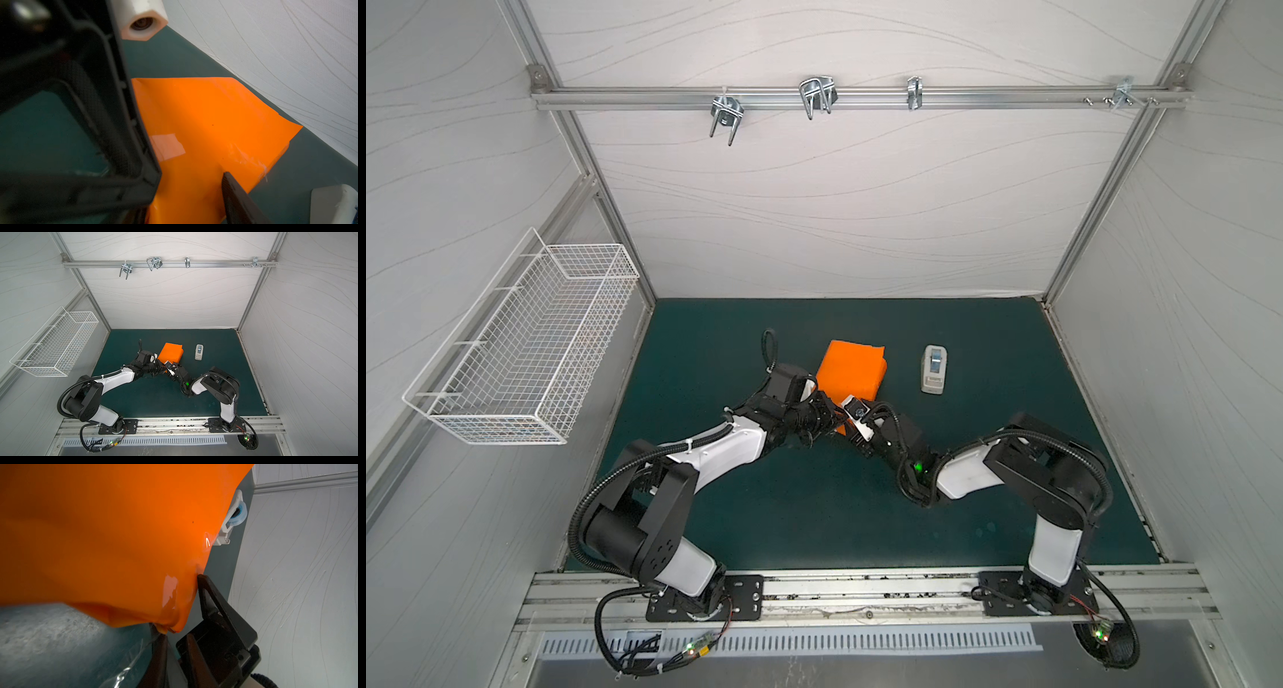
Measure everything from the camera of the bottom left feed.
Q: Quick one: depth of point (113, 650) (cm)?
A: around 15.9cm
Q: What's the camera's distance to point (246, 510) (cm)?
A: around 28.6cm
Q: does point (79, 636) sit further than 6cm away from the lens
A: yes
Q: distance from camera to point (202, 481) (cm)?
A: around 11.0cm
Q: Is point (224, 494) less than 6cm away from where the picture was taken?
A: no
